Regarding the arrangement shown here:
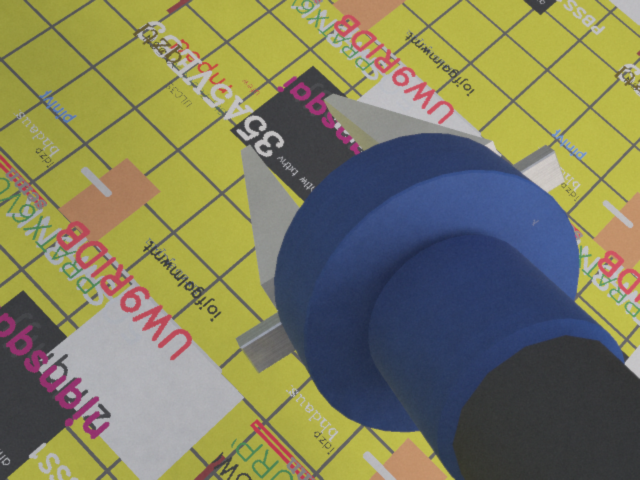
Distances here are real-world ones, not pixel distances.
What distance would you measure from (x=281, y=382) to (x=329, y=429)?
34mm

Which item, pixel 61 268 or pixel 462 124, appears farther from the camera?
pixel 462 124

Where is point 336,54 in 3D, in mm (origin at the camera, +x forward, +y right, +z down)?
(559, 10, -113)

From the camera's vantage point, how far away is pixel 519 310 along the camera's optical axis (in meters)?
0.210

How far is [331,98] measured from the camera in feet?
1.213

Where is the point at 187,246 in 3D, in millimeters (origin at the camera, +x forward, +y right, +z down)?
(492, -71, 3)

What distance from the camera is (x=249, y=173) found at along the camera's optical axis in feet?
1.137

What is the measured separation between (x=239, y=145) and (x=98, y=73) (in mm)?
91

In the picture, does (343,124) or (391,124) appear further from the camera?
(343,124)

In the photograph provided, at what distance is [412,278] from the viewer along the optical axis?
234mm

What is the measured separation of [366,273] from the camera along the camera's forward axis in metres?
0.240

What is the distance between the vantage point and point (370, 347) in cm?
24.7

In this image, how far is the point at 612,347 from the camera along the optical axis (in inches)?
8.45

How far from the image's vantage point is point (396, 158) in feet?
0.809

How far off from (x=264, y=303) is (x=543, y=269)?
245mm

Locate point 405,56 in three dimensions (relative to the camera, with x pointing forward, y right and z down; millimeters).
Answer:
(567, 53, -113)

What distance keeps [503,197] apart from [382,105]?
0.313 metres

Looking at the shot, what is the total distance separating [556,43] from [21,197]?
343 millimetres

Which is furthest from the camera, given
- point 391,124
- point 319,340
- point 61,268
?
point 61,268

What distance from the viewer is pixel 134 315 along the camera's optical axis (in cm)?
47.2

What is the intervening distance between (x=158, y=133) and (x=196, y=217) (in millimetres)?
56

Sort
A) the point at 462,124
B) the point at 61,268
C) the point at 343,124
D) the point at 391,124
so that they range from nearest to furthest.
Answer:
the point at 391,124 < the point at 343,124 < the point at 61,268 < the point at 462,124
